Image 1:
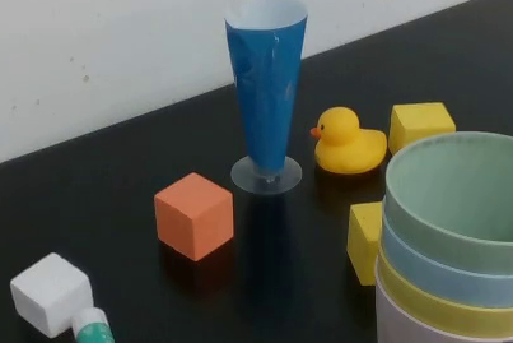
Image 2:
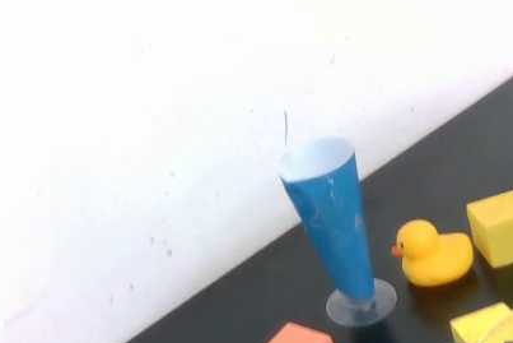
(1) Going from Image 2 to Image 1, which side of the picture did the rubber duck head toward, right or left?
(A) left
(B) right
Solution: (A) left
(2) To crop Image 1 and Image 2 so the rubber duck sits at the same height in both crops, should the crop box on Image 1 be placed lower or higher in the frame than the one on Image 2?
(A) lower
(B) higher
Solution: (B) higher
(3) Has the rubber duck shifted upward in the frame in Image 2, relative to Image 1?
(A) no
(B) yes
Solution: (A) no
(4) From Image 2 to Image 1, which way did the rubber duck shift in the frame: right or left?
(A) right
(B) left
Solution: (B) left
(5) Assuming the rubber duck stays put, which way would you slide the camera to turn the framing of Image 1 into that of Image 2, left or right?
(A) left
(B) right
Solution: (A) left
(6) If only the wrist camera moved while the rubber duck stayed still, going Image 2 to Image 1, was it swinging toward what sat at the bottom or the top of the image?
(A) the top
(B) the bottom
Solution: (B) the bottom
